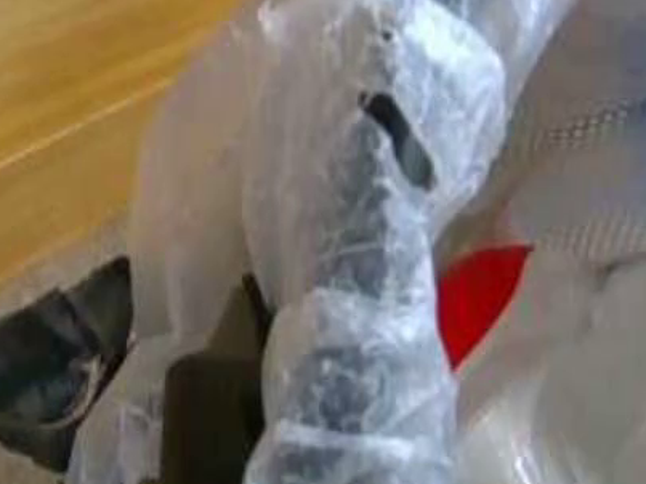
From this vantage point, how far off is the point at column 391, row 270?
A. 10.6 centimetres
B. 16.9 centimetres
A.
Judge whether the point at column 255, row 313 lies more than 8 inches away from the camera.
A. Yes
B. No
B.
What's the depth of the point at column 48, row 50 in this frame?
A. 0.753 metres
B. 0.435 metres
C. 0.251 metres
B.
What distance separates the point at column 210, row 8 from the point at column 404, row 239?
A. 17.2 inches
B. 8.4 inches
A.
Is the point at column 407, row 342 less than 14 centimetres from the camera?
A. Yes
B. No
A.
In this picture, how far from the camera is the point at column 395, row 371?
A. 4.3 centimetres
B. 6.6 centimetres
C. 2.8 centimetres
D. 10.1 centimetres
D.
